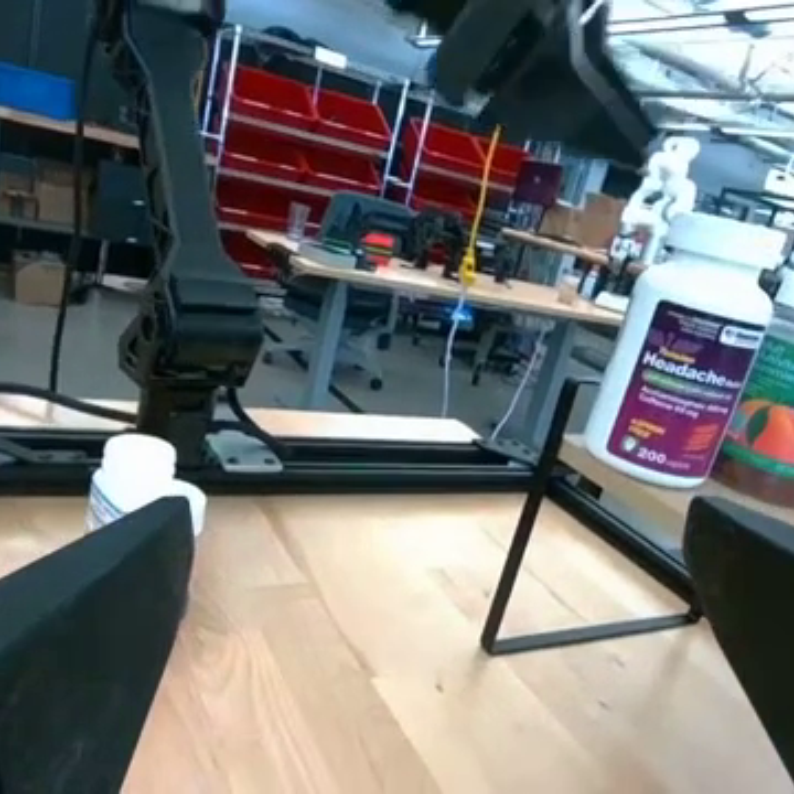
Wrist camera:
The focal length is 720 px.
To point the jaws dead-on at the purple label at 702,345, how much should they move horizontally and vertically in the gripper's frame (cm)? To center the purple label at 702,345 on the tool axis, the gripper moves 14.7 centimeters right and 3.8 centimeters down.
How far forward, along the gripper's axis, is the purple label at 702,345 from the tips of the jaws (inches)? Moving straight along its axis, the tool tip reaches the level of the purple label at 702,345 after 9.0 inches.
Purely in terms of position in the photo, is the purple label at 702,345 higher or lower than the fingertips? In the photo, the purple label at 702,345 appears higher than the fingertips.
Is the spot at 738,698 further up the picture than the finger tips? No.
